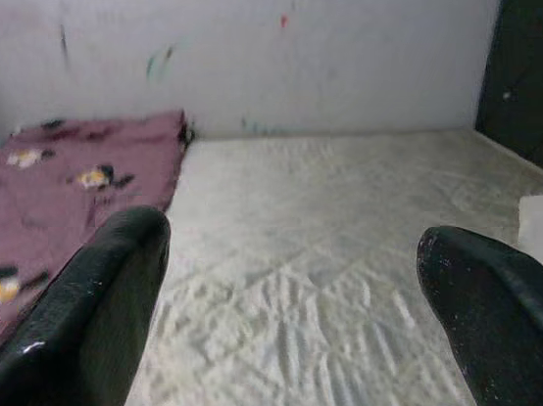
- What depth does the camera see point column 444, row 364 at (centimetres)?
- 54.4 cm.
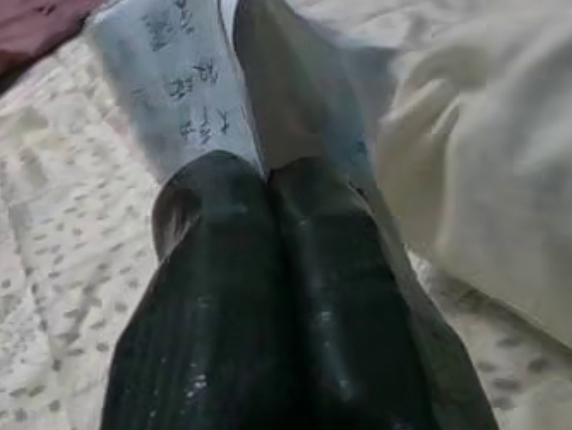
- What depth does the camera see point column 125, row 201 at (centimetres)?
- 44.7 cm.
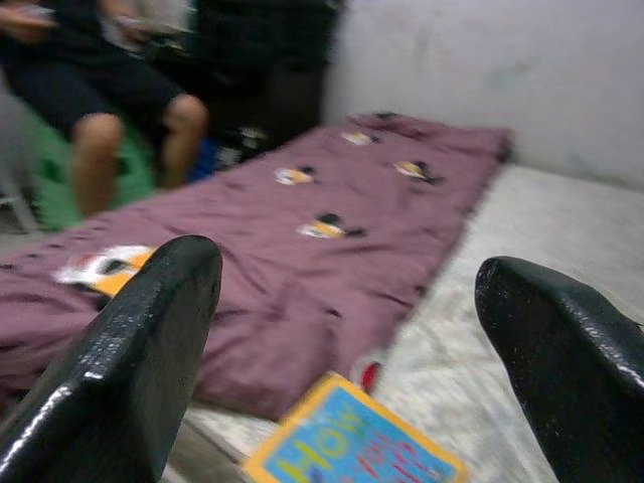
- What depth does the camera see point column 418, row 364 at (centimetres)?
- 58.5 cm.
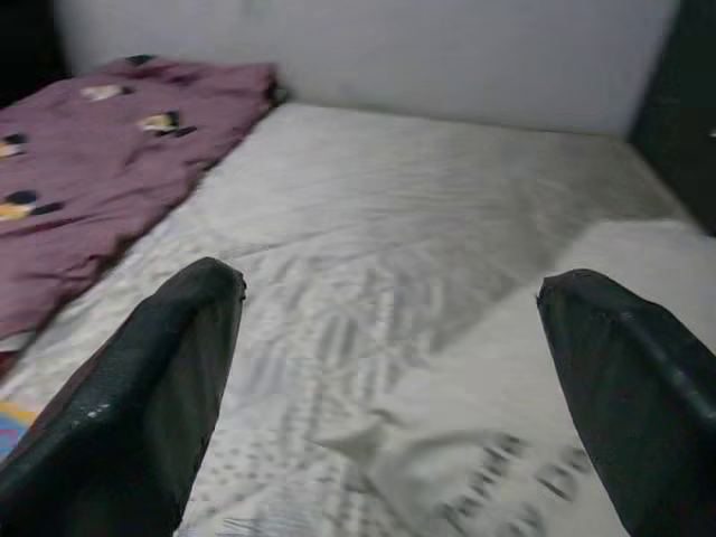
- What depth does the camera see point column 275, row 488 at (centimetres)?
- 45.4 cm.
